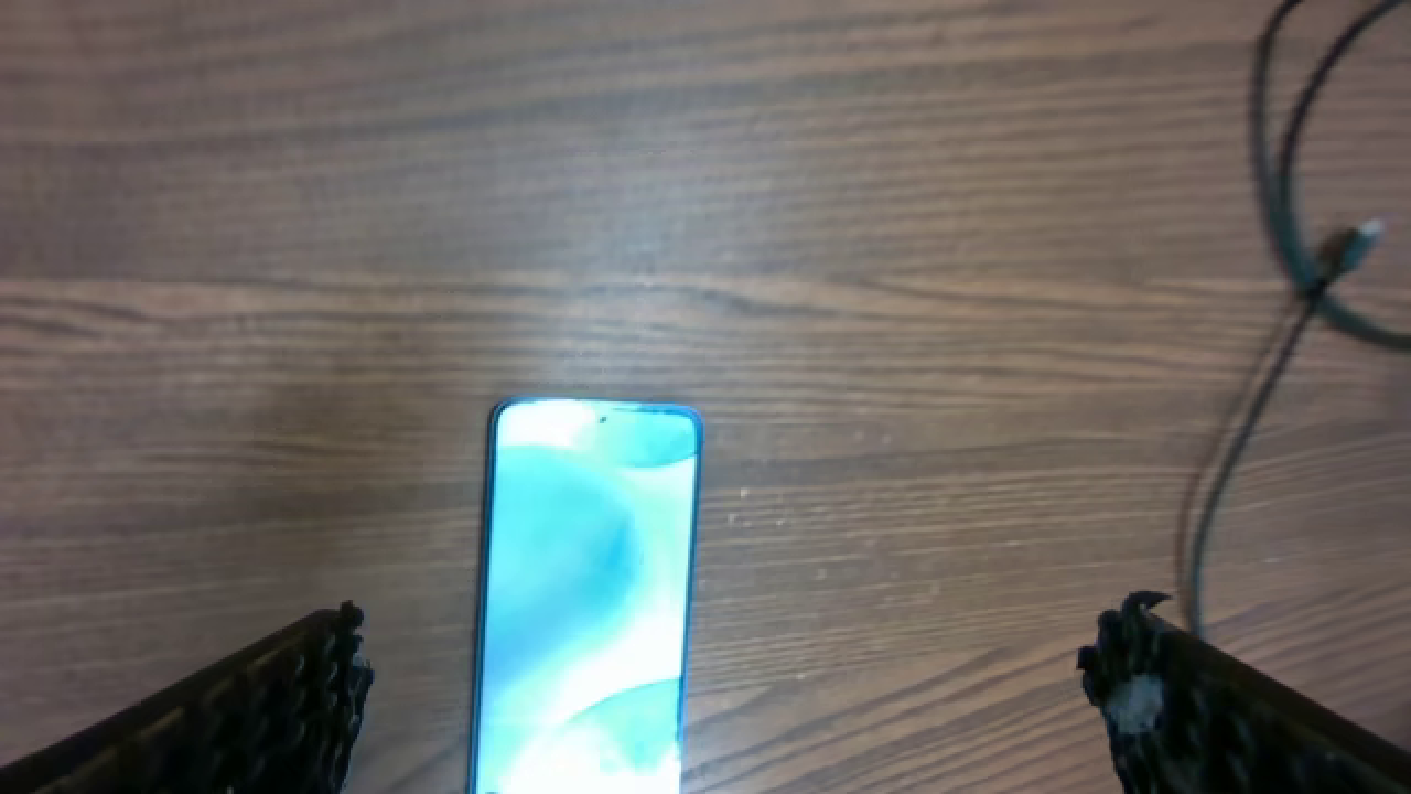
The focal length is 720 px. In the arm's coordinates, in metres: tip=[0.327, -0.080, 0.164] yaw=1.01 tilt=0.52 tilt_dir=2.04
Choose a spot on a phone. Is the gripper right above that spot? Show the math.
Phone: at (596, 459)
Spot straight below the gripper: (572, 482)
Offset right in the picture ≈ 0.008 m
Offset up in the picture ≈ 0.008 m
Picture right, in the arm's axes = (cos(yaw), sin(yaw)) = (cos(1.01), sin(1.01)) = (0.532, 0.847)
Picture up, in the arm's axes = (-sin(yaw), cos(yaw)) = (-0.847, 0.532)
Move = offset right · picture right + offset up · picture up = 0.008 · (0.532, 0.847) + 0.008 · (-0.847, 0.532) = (-0.003, 0.011) m
New position = tip + move = (0.327, -0.080) + (-0.003, 0.011) = (0.324, -0.069) m
Length of the move = √((-0.003)² + 0.011²) = 0.011 m
Lined up (within 0.02 m)? 0.011 < 0.02, so yes
